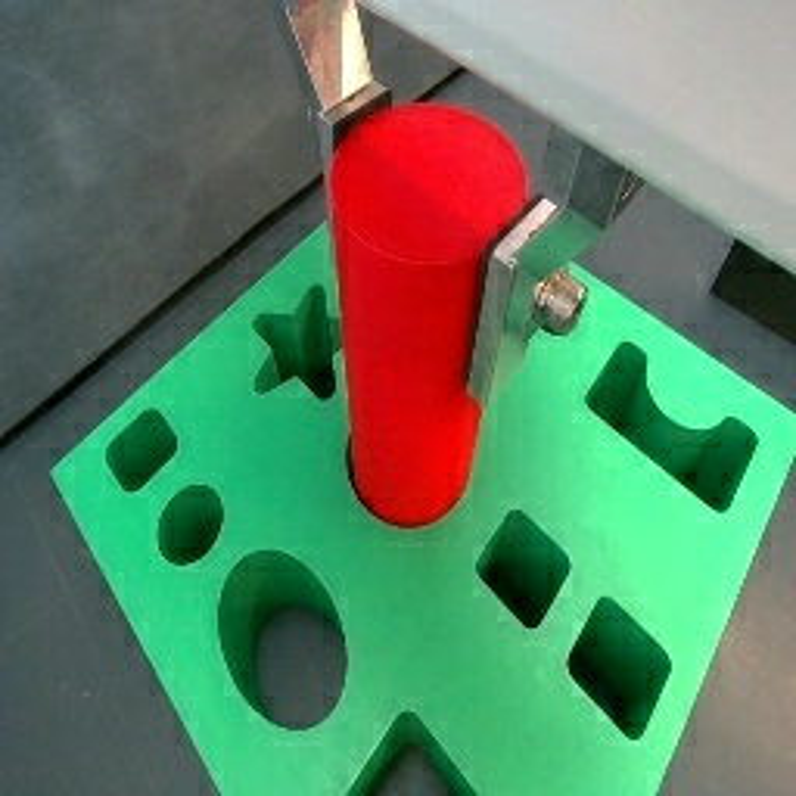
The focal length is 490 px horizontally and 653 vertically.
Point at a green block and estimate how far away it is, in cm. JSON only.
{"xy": [561, 632], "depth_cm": 17.0}
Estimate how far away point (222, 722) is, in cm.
16.3
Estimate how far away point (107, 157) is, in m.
0.30
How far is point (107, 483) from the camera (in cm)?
20.6
